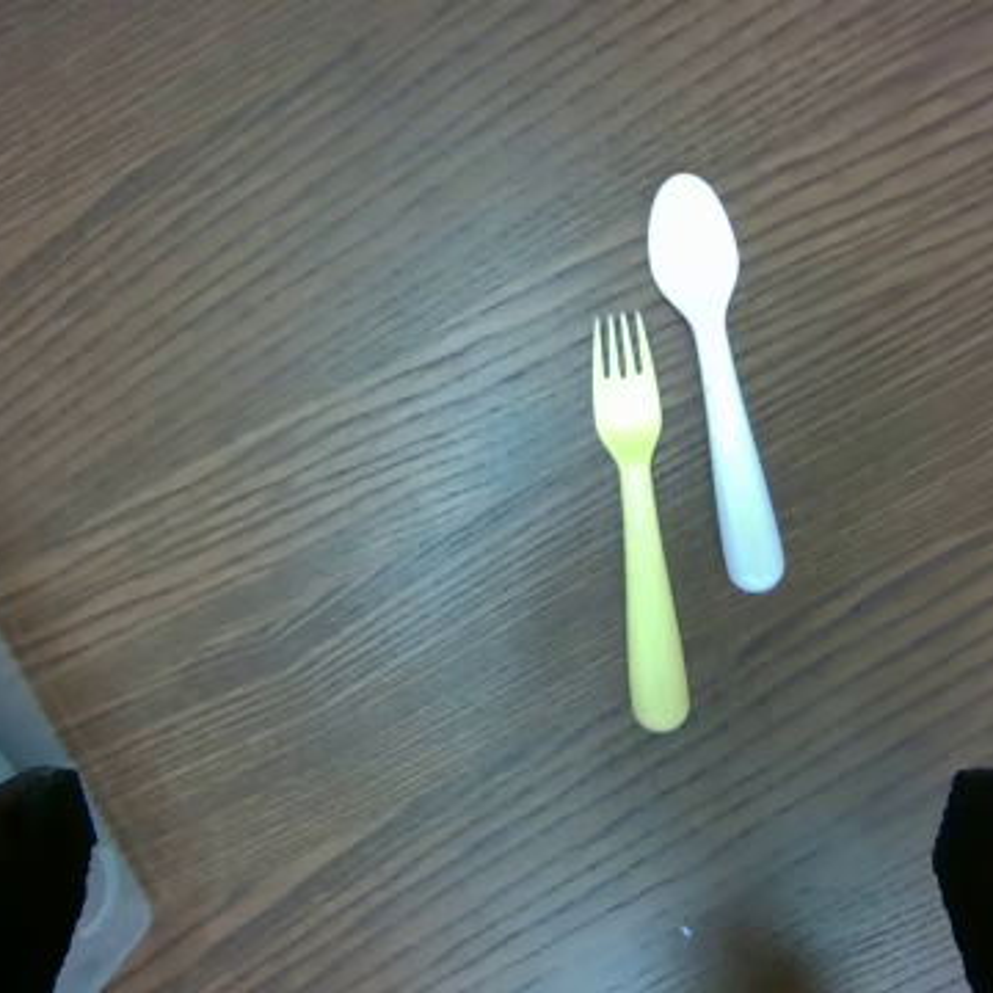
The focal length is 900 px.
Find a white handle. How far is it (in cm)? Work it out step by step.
Position in the image: (743, 495)
Edge pixels: (707, 324), (761, 592)
Size in pixels = √((761 − 707)² + (592 − 324)²) = 273 px
Real size ≈ 10.5 cm
Depth = focal length × real size ÷ size in pixels = 900 × 10.5 ÷ 273 = 34.6 cm
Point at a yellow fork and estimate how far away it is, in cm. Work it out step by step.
Position in the image: (627, 395)
Edge pixels: (615, 319), (669, 729)
Size in pixels = √((669 − 615)² + (729 − 319)²) = 414 px
Real size ≈ 16.2 cm
Depth = focal length × real size ÷ size in pixels = 900 × 16.2 ÷ 414 = 35.2 cm
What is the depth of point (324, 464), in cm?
36.4
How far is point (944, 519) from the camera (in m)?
0.342
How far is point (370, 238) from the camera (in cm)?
36.1
